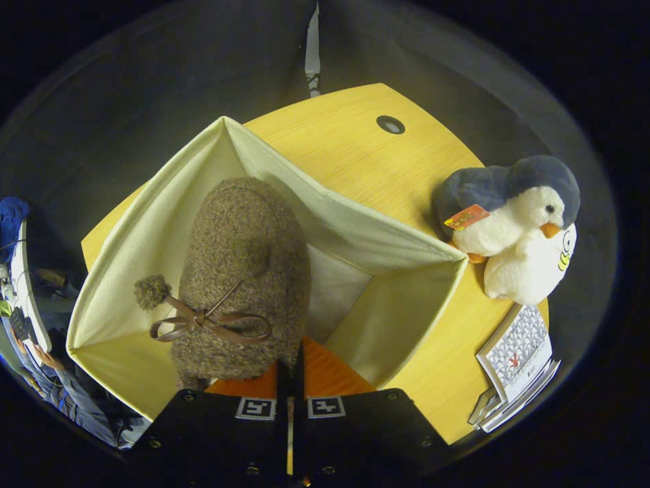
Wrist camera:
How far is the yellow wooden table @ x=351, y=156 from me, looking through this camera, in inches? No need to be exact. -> roughly 13 in
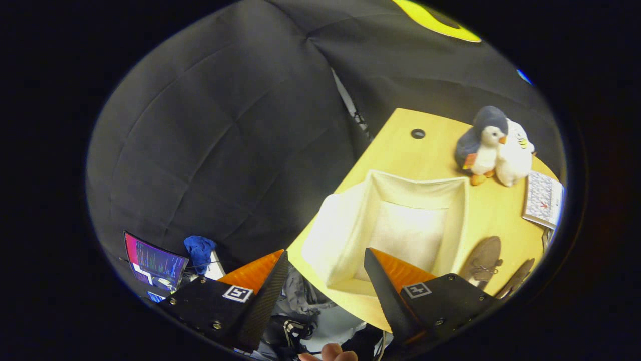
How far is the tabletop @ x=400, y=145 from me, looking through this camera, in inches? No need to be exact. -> roughly 20 in
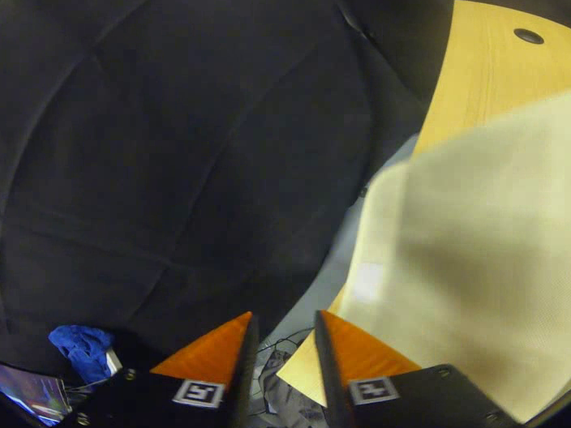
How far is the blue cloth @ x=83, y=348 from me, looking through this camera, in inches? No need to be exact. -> roughly 16 in
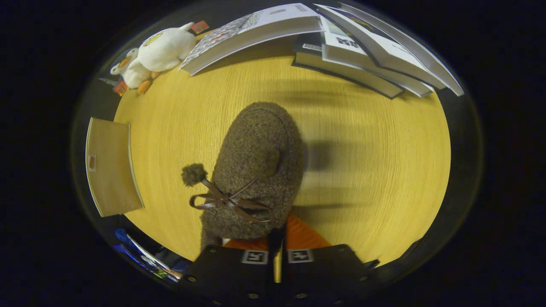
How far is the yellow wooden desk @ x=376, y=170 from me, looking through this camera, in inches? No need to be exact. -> roughly 6 in
